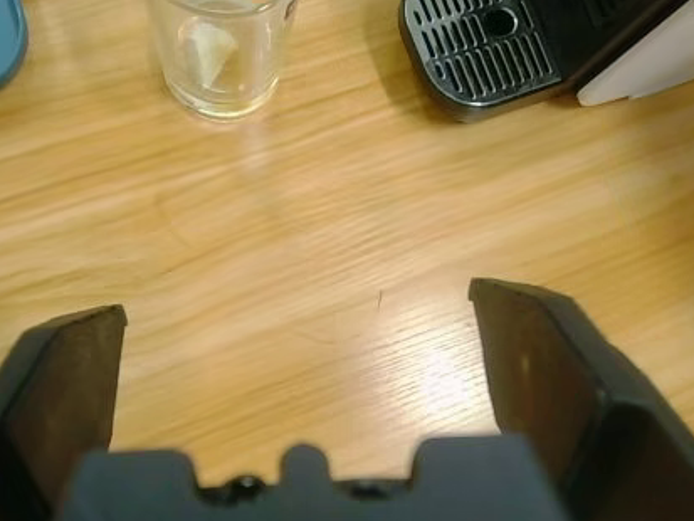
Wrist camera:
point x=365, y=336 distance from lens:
27 cm
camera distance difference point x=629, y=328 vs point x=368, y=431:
5 cm
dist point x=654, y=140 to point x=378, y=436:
25 cm
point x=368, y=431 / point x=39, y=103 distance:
25 cm
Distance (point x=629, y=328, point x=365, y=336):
16 cm
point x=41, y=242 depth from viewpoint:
25 cm
